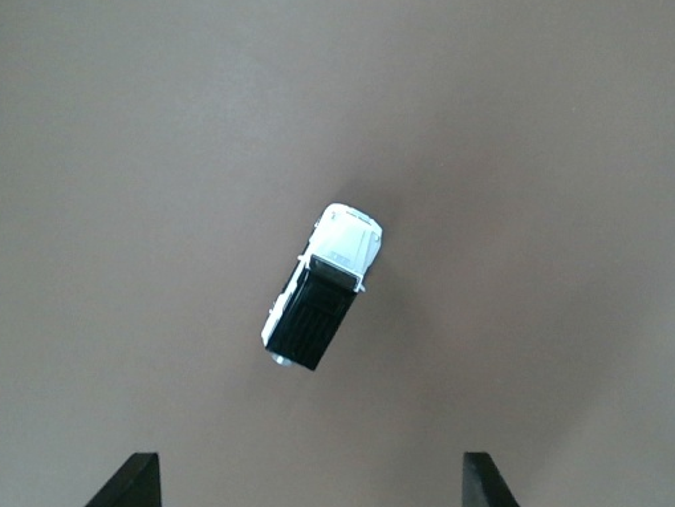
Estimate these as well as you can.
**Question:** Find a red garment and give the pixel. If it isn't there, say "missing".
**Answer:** missing

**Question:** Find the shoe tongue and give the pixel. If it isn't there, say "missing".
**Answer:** missing

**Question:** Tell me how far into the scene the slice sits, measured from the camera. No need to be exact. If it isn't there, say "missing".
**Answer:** missing

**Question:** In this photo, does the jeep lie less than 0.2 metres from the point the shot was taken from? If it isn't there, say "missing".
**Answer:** No.

